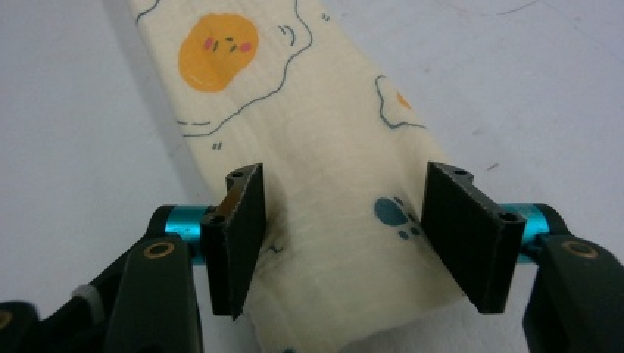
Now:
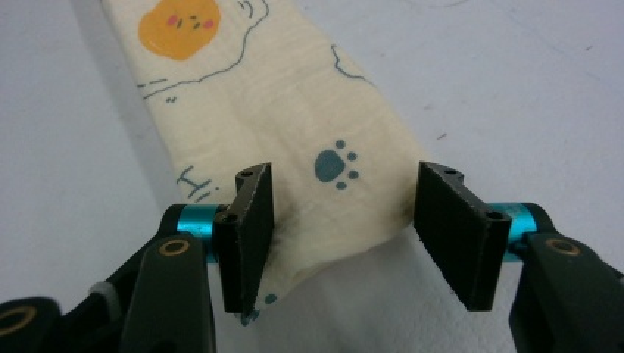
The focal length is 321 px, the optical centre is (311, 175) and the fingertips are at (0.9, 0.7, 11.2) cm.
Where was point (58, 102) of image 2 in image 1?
[91, 114]
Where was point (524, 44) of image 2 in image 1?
[591, 60]
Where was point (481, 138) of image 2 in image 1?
[539, 170]
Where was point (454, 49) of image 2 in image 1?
[508, 64]
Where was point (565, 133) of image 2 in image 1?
out of view
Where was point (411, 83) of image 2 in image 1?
[459, 103]
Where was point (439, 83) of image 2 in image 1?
[490, 104]
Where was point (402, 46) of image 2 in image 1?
[449, 60]
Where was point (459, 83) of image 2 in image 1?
[514, 104]
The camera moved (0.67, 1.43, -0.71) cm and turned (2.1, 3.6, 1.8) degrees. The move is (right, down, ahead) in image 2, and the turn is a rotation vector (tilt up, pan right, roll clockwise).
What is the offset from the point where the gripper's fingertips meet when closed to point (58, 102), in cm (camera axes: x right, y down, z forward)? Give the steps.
Same point in image 1: (91, 114)
Lens distortion: small
With the camera's turn undone = (91, 114) rotated by (-2.1, -3.6, -1.8) degrees = (60, 131)
Shift in y = 131 - 102 = 29 px
Pixels from centre = 131 - 175 = -44 px
Depth = (focal length · move down - pixels from centre · move ahead) / shift = (321 · 1.43 - (-44) · (-0.71)) / 29 = (459.03 - 31.24) / 29 = 427.79 / 29 = 14.8 cm
Right of the camera = (x - centre x) · depth / focal length = (58 - 311) · 14.8 / 321 = -11.7 cm
Down from the camera = (y - centre y) · depth / focal length = (102 - 175) · 14.8 / 321 = -3.4 cm
Offset = (right, down, depth) - fingertips = (-11.7, -3.4, 14.8) - (0.9, 0.7, 11.2) = (-12.6, -4.1, 3.6) cm
Would closing now pinch that exact spot? no
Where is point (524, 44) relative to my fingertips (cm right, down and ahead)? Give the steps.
Same point in image 1: (591, 60)
Lens distortion: small
With the camera's turn undone = (591, 60) rotated by (-2.1, -3.6, -1.8) degrees = (551, 71)
Shift in x = 551 - 524 = 27 px
Pixels from centre = 551 - 311 = 240 px
Depth = (focal length · move right - pixels from centre · move ahead) / shift = (321 · 0.67 - 240 · (-0.71)) / 27 = (215.07 - (-170.4)) / 27 = 385.47 / 27 = 14.3 cm
Right of the camera = (x - centre x) · depth / focal length = (524 - 311) · 14.3 / 321 = 9.5 cm
Down from the camera = (y - centre y) · depth / focal length = (44 - 175) · 14.3 / 321 = -5.8 cm
Offset = (right, down, depth) - fingertips = (9.5, -5.8, 14.3) - (0.9, 0.7, 11.2) = (8.6, -6.5, 3.1) cm
Would closing now pinch that exact spot? no
